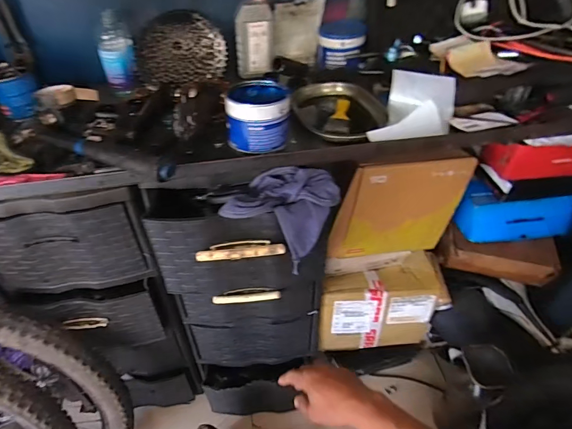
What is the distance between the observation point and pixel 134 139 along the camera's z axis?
0.608 m

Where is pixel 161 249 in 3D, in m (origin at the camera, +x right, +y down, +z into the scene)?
(-0.211, 0.059, 0.594)

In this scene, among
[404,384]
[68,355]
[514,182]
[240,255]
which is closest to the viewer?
[240,255]

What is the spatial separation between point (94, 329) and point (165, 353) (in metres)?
0.272

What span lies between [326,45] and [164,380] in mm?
968

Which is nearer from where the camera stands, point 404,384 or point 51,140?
point 51,140

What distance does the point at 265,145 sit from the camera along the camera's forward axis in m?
0.586

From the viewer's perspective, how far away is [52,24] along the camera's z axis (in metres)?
0.728

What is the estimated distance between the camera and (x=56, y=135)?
23.99 inches

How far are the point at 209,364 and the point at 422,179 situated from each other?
0.706 meters

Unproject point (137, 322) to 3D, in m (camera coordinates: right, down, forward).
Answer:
(-0.322, 0.234, 0.756)

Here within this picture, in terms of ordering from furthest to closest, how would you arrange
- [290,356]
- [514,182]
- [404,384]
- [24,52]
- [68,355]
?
[404,384], [290,356], [514,182], [24,52], [68,355]

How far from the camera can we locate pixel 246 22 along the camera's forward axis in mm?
774

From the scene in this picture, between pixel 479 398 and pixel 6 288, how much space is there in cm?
106.9

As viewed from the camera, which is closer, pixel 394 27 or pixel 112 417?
pixel 112 417

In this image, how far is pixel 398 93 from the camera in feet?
2.246

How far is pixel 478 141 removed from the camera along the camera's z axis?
618 mm

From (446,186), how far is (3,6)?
0.986 metres

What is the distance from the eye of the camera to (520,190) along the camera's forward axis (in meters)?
0.918

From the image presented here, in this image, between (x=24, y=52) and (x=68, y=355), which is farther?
(x=24, y=52)

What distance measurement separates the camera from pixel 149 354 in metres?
0.954

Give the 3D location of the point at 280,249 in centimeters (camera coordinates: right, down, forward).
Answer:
(-1.2, 5.5, 58.6)

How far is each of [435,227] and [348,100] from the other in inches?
13.96
